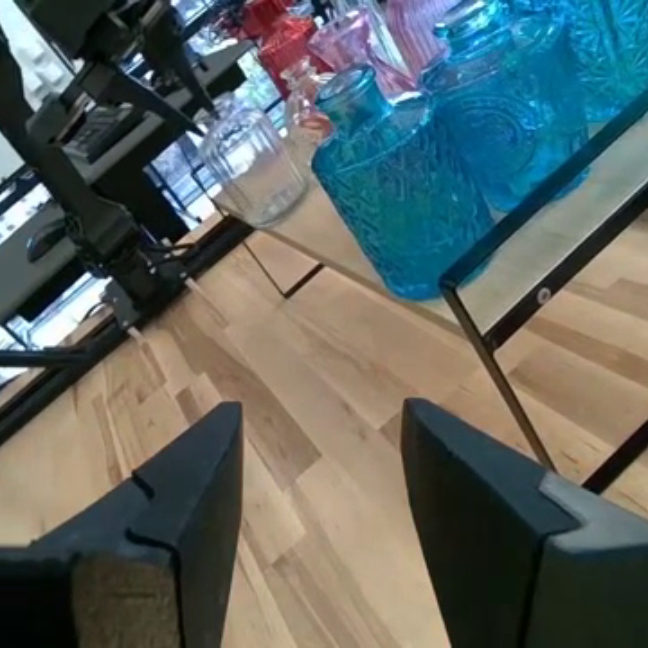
Is the smaller teal vase at (395, 180) in the direction the gripper goes when it moves left in the camera image?
No.
Does nudging the small teal vase at (503, 89) on its right side, as the camera sees it, move it closer or farther, relative to the smaller teal vase at (395, 180)?
Closer.
Which gripper side, right or left, should face the small teal vase at (503, 89) for a sideways push, as the camera sees it?
Right.
